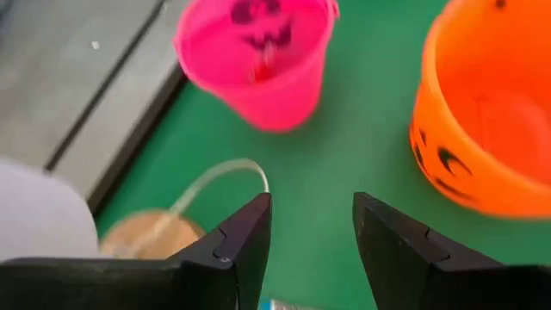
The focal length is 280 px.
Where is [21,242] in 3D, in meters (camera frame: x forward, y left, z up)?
(0.116, 0.108, -0.035)

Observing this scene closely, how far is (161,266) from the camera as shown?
36 mm

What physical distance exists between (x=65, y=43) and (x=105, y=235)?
2099 mm

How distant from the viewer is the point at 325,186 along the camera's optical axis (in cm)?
30.4

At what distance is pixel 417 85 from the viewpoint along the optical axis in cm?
31.8

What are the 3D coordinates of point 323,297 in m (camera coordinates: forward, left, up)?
(0.270, -0.044, -0.136)

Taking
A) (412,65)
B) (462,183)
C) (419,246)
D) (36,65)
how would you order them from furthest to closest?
(36,65) > (412,65) > (462,183) > (419,246)

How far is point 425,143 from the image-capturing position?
8.90 inches

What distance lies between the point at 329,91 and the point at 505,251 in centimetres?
23.7

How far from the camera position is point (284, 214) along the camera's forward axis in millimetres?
304

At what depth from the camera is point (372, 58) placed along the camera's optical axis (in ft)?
1.119

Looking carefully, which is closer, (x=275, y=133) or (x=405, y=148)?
(x=405, y=148)

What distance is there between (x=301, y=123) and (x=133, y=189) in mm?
229

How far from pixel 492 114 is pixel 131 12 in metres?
2.097

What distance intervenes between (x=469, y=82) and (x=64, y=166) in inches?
71.88

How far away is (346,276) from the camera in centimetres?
27.1

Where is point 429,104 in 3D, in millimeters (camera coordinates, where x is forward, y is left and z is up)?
(190, -103, 36)

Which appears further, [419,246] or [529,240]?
[529,240]

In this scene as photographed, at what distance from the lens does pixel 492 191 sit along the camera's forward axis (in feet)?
0.599

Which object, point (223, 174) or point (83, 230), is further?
point (223, 174)

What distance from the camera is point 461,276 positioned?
0.048 meters

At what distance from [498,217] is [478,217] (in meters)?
0.016

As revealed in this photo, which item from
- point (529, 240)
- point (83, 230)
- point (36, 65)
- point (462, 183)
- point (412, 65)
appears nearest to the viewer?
point (83, 230)
